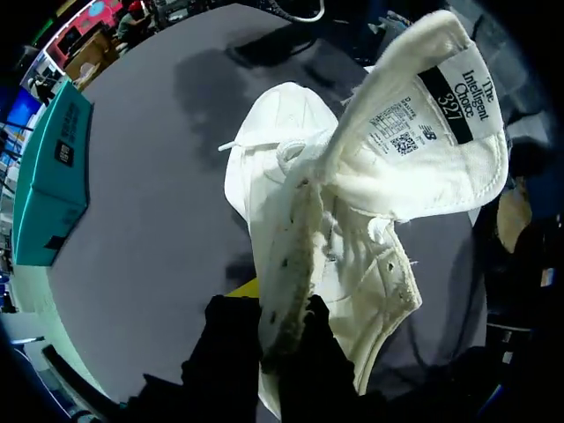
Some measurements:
lens-to-spot at pixel x=362, y=73 distance (mm): 267
camera-to-spot at pixel x=241, y=56 distance (mm): 273
distance camera to the spot at pixel x=197, y=191 (mm): 220
the spot at pixel x=279, y=117 z-depth (mm): 221
